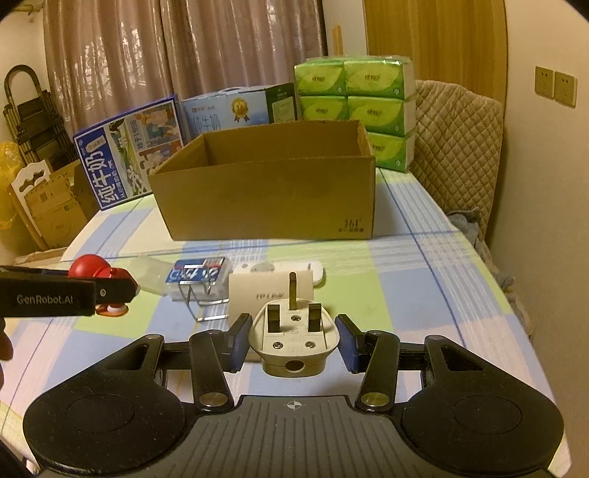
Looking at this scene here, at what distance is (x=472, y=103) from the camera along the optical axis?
1.906ft

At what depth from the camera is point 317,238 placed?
1.322 ft

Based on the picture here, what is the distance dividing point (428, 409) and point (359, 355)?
0.044m

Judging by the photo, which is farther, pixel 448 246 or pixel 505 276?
pixel 505 276

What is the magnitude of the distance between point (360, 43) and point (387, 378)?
854 millimetres

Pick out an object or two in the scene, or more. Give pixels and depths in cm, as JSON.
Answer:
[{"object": "white three-pin plug", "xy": [293, 340], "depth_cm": 12.3}]

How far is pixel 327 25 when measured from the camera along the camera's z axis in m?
0.997

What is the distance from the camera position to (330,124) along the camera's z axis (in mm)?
476

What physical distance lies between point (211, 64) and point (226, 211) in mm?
1332

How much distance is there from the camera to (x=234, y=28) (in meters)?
1.068

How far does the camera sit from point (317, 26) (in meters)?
1.059

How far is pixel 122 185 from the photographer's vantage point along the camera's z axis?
578 millimetres

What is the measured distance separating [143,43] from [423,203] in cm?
168.3

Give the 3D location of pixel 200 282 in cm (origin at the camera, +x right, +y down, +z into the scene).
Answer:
(-11.4, 3.4, 31.8)

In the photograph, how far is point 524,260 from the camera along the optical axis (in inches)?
26.09

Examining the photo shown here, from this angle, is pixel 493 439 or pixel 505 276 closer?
pixel 493 439

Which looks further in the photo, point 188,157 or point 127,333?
point 188,157

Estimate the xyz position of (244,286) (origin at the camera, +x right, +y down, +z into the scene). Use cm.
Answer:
(-4.9, 3.2, 27.0)
